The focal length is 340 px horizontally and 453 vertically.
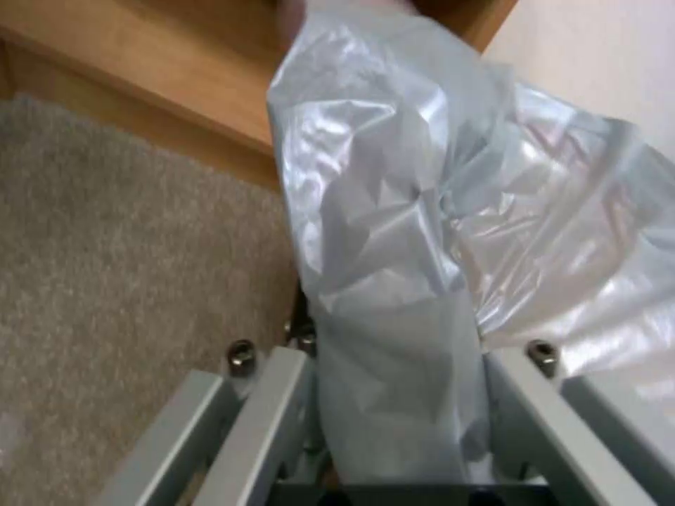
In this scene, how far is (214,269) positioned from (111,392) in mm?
122

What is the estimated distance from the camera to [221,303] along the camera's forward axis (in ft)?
1.170

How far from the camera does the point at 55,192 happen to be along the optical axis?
31.7 centimetres

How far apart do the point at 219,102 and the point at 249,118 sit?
0.107 ft

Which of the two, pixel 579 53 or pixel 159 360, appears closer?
pixel 159 360

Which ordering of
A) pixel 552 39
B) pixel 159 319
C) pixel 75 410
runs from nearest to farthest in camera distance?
pixel 75 410 < pixel 159 319 < pixel 552 39

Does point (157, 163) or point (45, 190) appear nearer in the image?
point (45, 190)

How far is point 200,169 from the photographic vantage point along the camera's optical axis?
390 millimetres

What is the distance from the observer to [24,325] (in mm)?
278

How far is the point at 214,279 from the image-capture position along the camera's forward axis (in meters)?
0.361

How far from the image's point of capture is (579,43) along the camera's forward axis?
0.599 m

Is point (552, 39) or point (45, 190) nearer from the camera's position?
point (45, 190)

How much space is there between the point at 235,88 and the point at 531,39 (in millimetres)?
524

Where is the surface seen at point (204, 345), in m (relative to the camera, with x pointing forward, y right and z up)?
(0.338, -0.131, -0.069)

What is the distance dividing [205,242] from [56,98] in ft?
0.579

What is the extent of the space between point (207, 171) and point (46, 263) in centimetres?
16.1

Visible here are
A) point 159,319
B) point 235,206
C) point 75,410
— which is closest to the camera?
point 75,410

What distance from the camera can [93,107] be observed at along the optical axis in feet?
1.131

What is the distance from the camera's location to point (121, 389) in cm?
29.5

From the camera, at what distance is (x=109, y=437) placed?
281 mm

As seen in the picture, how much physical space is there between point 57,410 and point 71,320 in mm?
55

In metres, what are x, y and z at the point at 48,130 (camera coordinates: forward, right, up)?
(0.332, -0.281, 0.089)

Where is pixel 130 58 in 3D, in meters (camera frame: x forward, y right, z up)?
(0.333, -0.203, 0.142)
